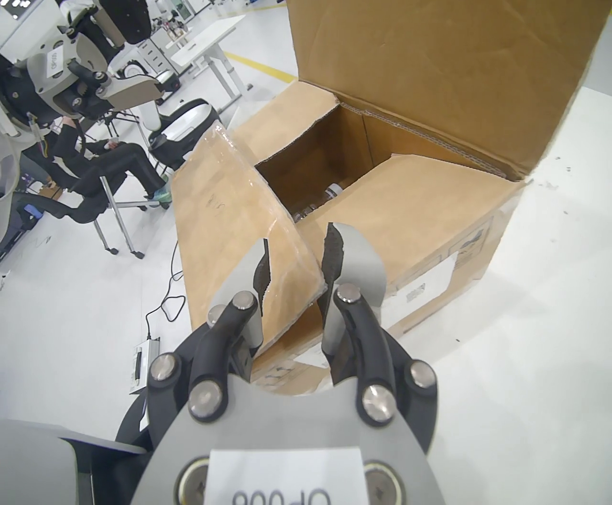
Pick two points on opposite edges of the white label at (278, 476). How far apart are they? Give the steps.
Real size ~ 3.3 cm
Endpoints: (207, 476), (364, 476)
Apparent size = 364 - 207 = 157 px
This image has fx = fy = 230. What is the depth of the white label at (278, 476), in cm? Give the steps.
Distance = focal length * real size / apparent size = 230 * 3.3 / 157 = 4.8 cm
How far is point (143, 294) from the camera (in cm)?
155.7
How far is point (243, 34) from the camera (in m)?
3.520
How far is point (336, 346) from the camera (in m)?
0.082
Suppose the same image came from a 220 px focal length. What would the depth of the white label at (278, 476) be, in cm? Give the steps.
Distance = focal length * real size / apparent size = 220 * 3.3 / 157 = 4.6 cm
